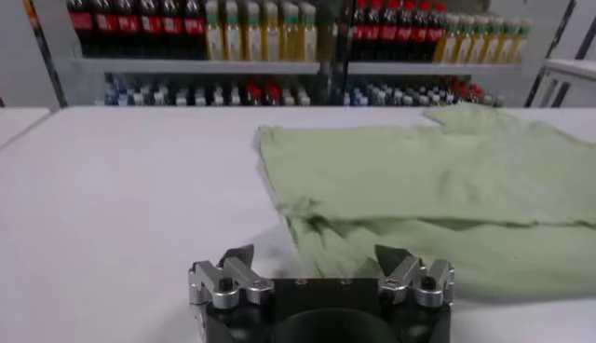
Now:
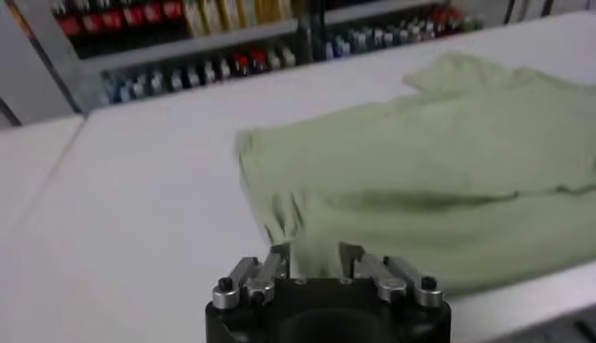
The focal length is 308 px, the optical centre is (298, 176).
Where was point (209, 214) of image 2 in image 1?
[168, 282]
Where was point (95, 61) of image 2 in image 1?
[100, 62]
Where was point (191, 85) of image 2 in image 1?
[196, 104]
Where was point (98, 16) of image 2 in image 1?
[114, 17]
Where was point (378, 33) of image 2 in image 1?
[398, 93]
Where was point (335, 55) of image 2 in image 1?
[352, 104]
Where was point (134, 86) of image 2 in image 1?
[135, 95]
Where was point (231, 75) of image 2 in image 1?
[240, 104]
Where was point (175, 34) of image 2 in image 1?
[191, 51]
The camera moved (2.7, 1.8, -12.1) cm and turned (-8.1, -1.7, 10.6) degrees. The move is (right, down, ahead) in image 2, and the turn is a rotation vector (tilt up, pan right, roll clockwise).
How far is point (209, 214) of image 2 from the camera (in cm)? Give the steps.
Match in image 1: (168, 282)
Lens distortion: small
Corrected for the turn = (168, 282) rotated by (8.1, 1.7, -10.6) degrees = (200, 254)
Disparity in y = 254 - 214 = 40 px
Pixels from centre = 254 - 176 = 78 px
Depth = (focal length × move down - pixels from centre × move ahead) / disparity = (308 × 1.8 - 78 × (-12.1)) / 40 = (554.4 - (-943.8)) / 40 = 1498.2 / 40 = 37.5 cm
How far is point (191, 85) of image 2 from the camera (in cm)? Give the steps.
Match in image 1: (196, 104)
Lens distortion: small
Corrected for the turn = (196, 104) rotated by (8.1, 1.7, -10.6) degrees = (186, 78)
Disparity in y = 78 - 85 = -7 px, too small to triangulate
Estimated depth ≈ 133.2 cm
